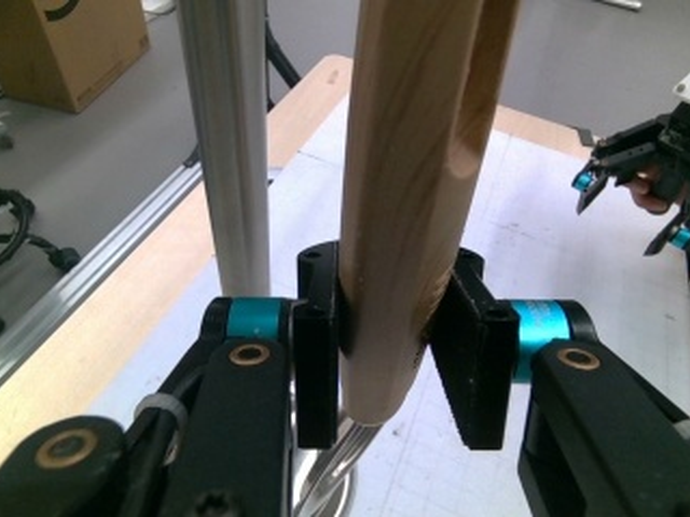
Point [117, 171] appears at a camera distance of 1478 millimetres.
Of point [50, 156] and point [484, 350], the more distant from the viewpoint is point [50, 156].
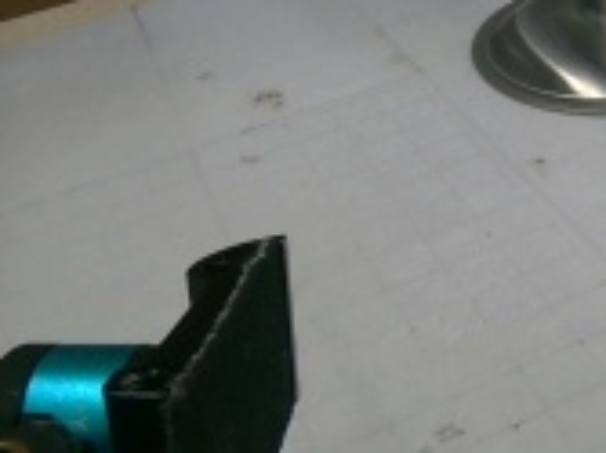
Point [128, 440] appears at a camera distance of 72 millimetres.
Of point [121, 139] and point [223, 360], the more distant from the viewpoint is point [121, 139].
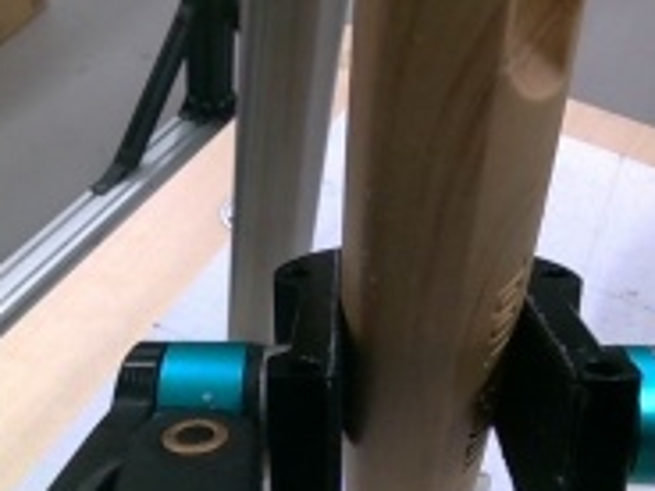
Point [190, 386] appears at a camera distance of 84 millimetres.
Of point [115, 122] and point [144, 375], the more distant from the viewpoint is point [115, 122].
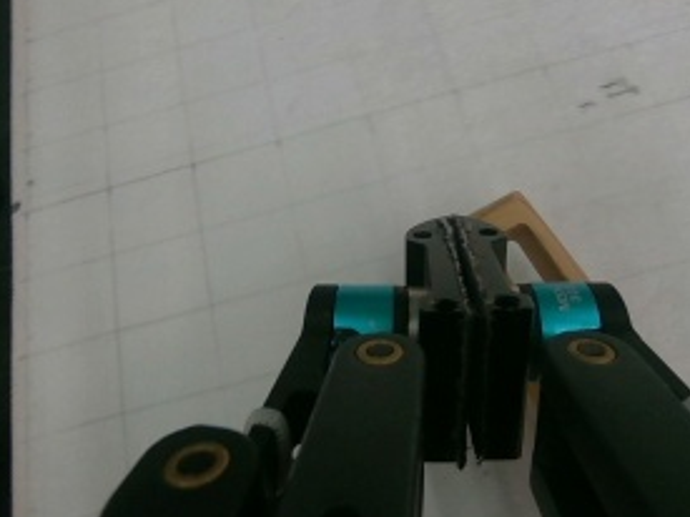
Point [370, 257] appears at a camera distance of 131 millimetres.
